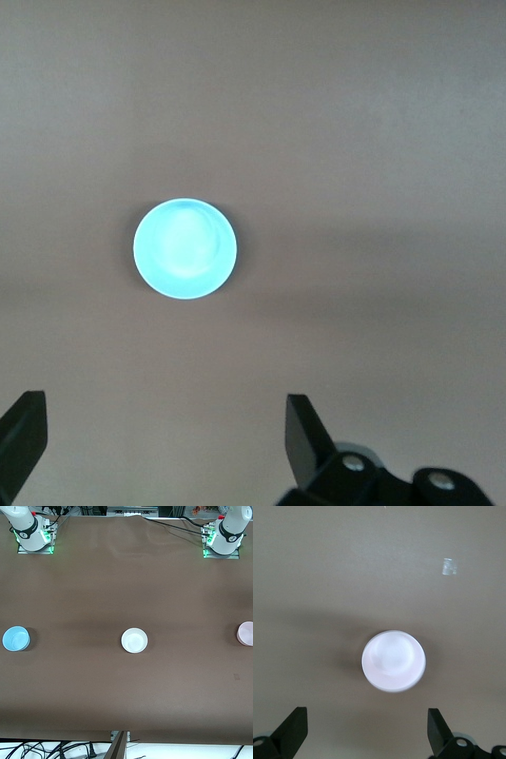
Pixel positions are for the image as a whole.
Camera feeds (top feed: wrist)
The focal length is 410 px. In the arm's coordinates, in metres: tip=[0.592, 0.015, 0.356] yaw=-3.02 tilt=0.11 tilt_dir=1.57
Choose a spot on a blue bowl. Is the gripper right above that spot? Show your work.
Blue bowl: at (184, 249)
Where the gripper would land: (188, 237)
Gap right in the picture ≈ -0.006 m
Gap up in the picture ≈ -0.014 m
Picture right, in the arm's axes = (cos(yaw), sin(yaw)) = (cos(-3.02), sin(-3.02)) = (-0.993, -0.121)
Picture up, in the arm's axes = (-sin(yaw), cos(yaw)) = (0.121, -0.993)
Move = gap right * picture right + gap up * picture up = -0.006 * (-0.993, -0.121) + (-0.014) * (0.121, -0.993) = (0.004, 0.015) m
Goal = tip + move = (0.592, 0.015) + (0.004, 0.015) = (0.596, 0.030) m
Length of the move = sqrt(0.004^2 + 0.015^2) = 0.016 m
Lined up (within 0.02 m)? 0.016 < 0.02, so yes
